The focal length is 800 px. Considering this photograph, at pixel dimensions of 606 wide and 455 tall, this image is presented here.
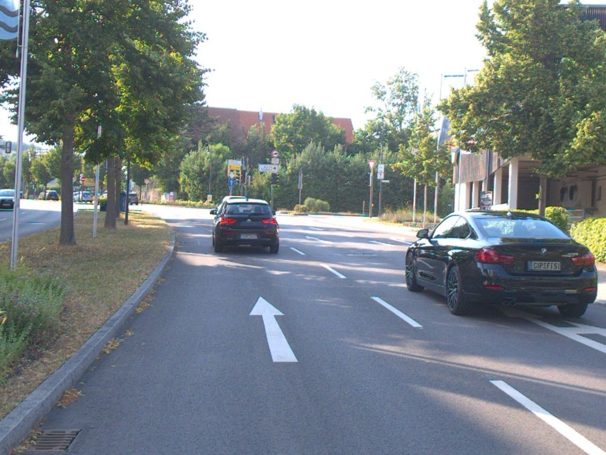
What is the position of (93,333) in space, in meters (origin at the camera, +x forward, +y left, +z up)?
(8.25, 2.16, -1.04)

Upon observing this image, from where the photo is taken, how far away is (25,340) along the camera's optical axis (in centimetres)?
717

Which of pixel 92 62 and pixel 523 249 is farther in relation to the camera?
pixel 92 62

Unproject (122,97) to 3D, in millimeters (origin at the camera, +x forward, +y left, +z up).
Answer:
(21239, 4844, 3319)

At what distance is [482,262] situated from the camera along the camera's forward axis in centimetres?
1008

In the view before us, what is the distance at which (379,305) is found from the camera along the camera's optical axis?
1159cm

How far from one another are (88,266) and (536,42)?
50.1ft

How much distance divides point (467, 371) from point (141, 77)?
41.0ft

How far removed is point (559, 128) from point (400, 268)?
712cm

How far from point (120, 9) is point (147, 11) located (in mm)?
1146

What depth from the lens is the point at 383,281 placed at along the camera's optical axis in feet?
49.9

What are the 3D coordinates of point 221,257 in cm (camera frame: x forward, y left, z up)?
(2000, 205, -71)

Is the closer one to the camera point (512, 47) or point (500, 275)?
point (500, 275)

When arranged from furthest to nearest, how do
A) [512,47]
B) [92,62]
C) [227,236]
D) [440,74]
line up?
[440,74]
[512,47]
[227,236]
[92,62]

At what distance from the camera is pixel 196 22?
19.0 m

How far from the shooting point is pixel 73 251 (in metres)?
18.3

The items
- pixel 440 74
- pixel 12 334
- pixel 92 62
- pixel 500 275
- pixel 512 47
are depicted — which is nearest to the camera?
pixel 12 334

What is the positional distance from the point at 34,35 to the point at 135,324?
971cm

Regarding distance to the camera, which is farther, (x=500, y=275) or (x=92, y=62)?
(x=92, y=62)

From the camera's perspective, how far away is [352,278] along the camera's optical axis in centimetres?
1568

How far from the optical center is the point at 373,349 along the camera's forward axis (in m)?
8.36

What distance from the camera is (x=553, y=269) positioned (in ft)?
32.0

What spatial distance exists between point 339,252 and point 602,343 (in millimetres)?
13975
